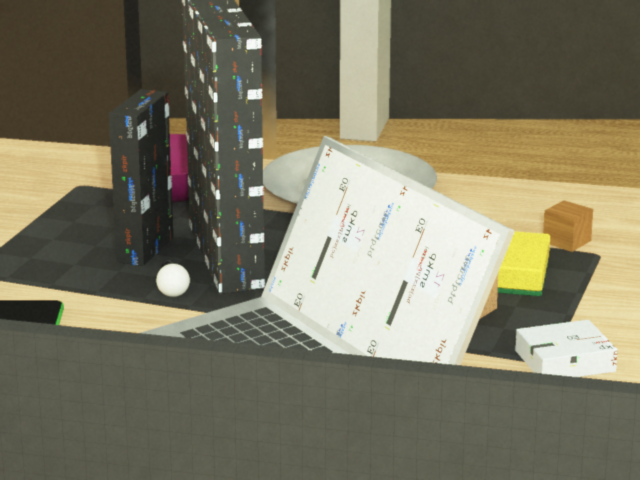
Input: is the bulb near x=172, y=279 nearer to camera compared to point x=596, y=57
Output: Yes
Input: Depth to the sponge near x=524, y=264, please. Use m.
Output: 2.00 metres from the camera.
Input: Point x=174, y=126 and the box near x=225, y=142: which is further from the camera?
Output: Point x=174, y=126 is further away.
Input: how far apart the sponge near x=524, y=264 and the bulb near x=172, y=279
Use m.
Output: It's about 0.40 metres.
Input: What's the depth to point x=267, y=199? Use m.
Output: Somewhere near 2.27 metres.
